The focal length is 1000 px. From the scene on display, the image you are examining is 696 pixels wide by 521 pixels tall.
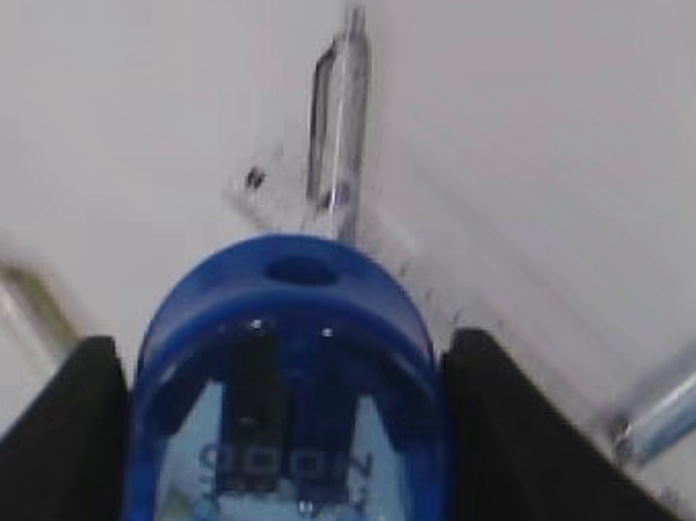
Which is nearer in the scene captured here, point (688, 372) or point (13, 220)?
point (688, 372)

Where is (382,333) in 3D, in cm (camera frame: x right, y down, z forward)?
(0.4, 0.7, 10.6)

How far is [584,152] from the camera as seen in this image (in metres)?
0.298

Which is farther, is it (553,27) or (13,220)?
(13,220)

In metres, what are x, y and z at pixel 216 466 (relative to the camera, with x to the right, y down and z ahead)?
(-0.014, 0.022, 0.110)

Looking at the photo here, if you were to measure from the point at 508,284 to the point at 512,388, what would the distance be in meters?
0.201

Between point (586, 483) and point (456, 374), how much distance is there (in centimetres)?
2.2

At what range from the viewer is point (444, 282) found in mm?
305

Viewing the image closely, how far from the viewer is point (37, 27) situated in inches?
12.75

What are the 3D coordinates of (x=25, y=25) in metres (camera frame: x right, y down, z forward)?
(-0.107, -0.078, 0.324)

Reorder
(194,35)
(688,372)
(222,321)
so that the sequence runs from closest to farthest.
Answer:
(222,321)
(688,372)
(194,35)

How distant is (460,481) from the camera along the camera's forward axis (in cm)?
10.5

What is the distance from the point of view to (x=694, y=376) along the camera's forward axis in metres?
0.286

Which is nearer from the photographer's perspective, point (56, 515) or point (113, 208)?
point (56, 515)

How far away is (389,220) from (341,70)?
0.157 ft

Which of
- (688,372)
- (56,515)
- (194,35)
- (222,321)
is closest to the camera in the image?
(56,515)

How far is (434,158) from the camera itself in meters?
0.305

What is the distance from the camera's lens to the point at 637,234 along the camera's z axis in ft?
0.973

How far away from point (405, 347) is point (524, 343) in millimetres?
200

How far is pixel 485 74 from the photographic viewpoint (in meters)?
0.302

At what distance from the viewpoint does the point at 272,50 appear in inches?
12.27

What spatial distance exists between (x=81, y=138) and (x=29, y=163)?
0.064 feet

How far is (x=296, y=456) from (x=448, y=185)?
203 millimetres
